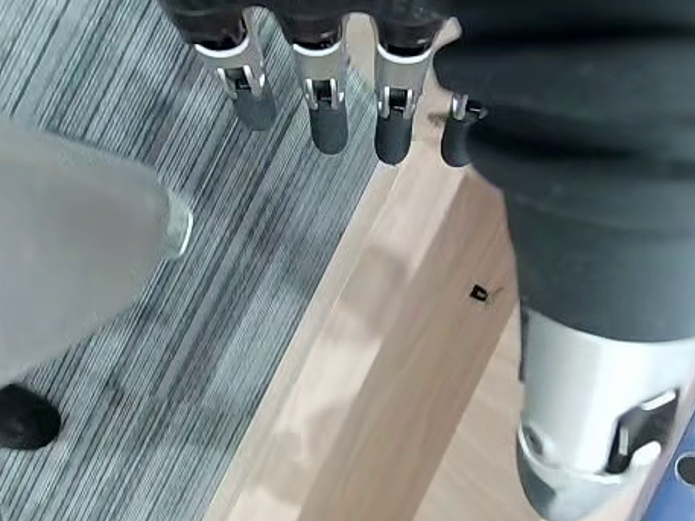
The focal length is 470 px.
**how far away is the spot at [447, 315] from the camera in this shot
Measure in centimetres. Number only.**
71.8

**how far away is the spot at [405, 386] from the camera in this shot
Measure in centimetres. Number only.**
71.1

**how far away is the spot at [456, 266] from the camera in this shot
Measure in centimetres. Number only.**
70.3

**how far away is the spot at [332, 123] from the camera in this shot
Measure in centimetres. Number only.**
17.4

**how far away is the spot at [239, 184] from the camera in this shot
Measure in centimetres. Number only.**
60.7

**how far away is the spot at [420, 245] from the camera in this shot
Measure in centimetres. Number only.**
66.8

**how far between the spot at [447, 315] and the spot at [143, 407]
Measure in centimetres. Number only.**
43.9

